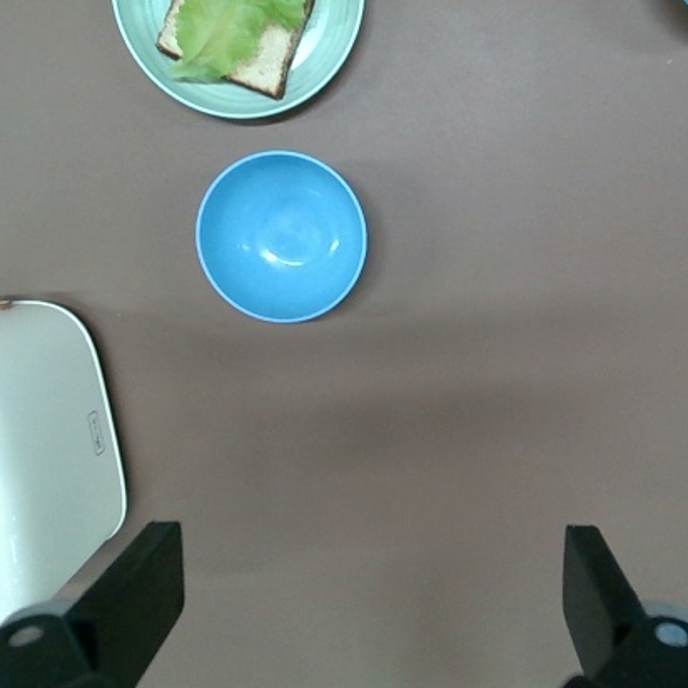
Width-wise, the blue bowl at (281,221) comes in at 13.4 cm.
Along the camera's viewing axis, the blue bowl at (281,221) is 54.9 cm out.
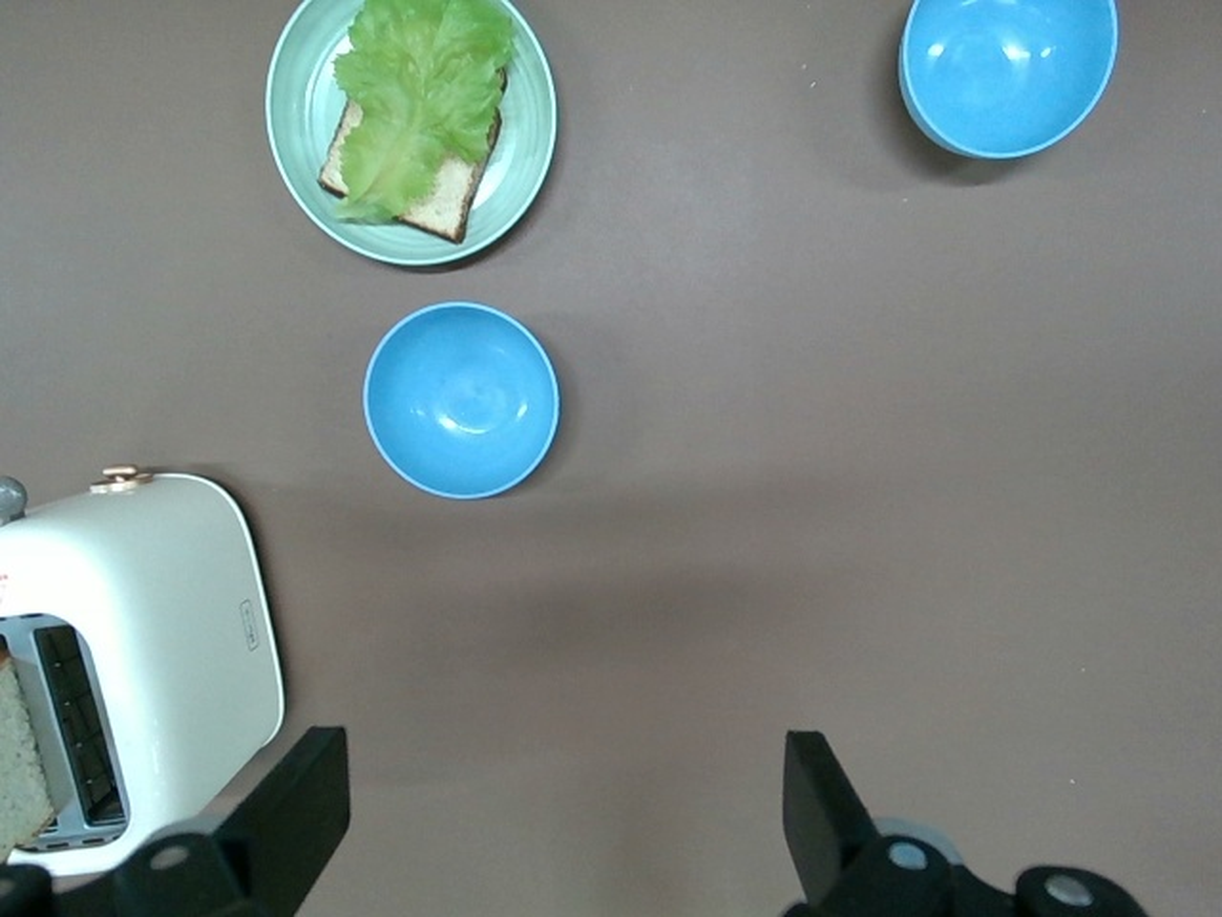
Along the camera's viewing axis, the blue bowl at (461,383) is 54.8 cm out.
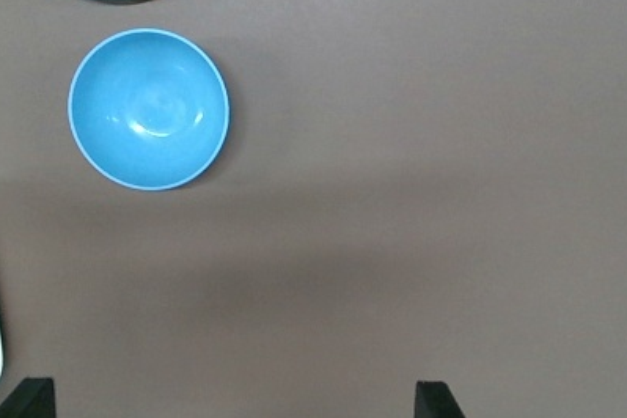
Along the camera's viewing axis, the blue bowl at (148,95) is 54.9 cm out.
